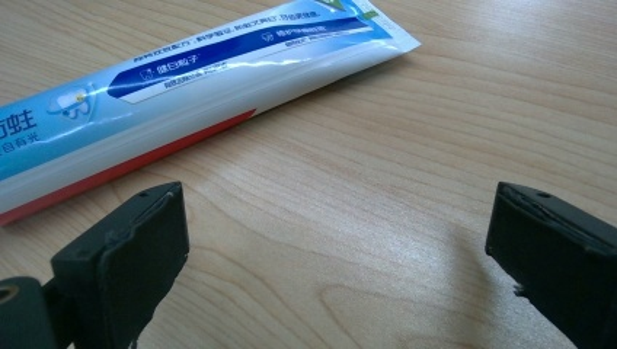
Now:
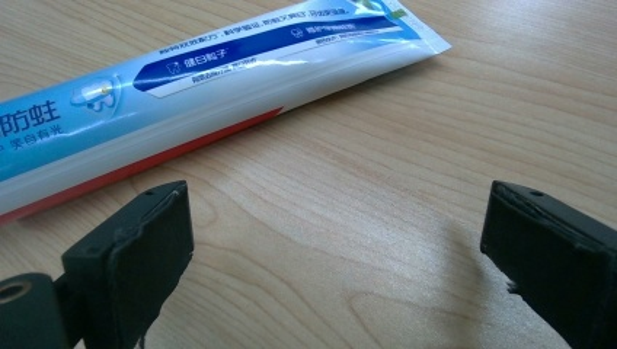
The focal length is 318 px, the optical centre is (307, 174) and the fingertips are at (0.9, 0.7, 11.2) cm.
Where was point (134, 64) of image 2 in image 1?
[110, 72]
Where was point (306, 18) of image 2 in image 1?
[276, 22]
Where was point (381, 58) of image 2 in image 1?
[351, 58]
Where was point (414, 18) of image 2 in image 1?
[385, 18]
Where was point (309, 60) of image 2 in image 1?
[279, 62]
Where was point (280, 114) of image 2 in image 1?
[254, 115]
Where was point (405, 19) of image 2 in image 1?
[376, 19]
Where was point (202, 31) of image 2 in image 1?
[178, 38]
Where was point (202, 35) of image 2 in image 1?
[176, 42]
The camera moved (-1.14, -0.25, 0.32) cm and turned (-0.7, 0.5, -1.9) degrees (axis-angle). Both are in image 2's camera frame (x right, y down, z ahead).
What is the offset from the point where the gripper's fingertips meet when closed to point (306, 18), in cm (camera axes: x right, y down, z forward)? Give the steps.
In image 1: (276, 22)
Lens distortion: small
Without the rotation = (276, 22) rotated by (0.7, -0.5, 1.9) degrees = (278, 16)
Disparity in x = 278 − 306 = -28 px
Pixels from centre = 278 − 307 = -29 px
Depth = (focal length × move right − pixels from centre × move ahead) ÷ disparity = (318 × (-1.14) − (-29) × 0.32) ÷ (-28) = (-362.52 − (-9.28)) ÷ (-28) = -353.24 ÷ (-28) = 12.6 cm
Right of the camera = (x − centre x) × depth ÷ focal length = (306 − 307) × 12.6 ÷ 318 = 0.0 cm
Down from the camera = (y − centre y) × depth ÷ focal length = (18 − 174) × 12.6 ÷ 318 = -6.2 cm
From the fingertips = (right, down, depth) − fingertips = (0.0, -6.2, 12.6) − (0.9, 0.7, 11.2) = (-0.9, -6.9, 1.4) cm
Between the fingers? no
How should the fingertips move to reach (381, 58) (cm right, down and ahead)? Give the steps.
In image 1: (351, 58)
Lens distortion: small
Without the rotation = (351, 58) rotated by (0.7, -0.5, 1.9) degrees = (352, 55)
Disparity in x = 352 − 381 = -29 px
Pixels from centre = 352 − 307 = 45 px
Depth = (focal length × move right − pixels from centre × move ahead) ÷ disparity = (318 × (-1.14) − 45 × 0.32) ÷ (-29) = (-362.52 − 14.4) ÷ (-29) = -376.92 ÷ (-29) = 13.0 cm
Right of the camera = (x − centre x) × depth ÷ focal length = (381 − 307) × 13.0 ÷ 318 = 3.0 cm
Down from the camera = (y − centre y) × depth ÷ focal length = (58 − 174) × 13.0 ÷ 318 = -4.7 cm
From the fingertips = (right, down, depth) − fingertips = (3.0, -4.7, 13.0) − (0.9, 0.7, 11.2) = (2.1, -5.4, 1.8) cm
Between the fingers? no
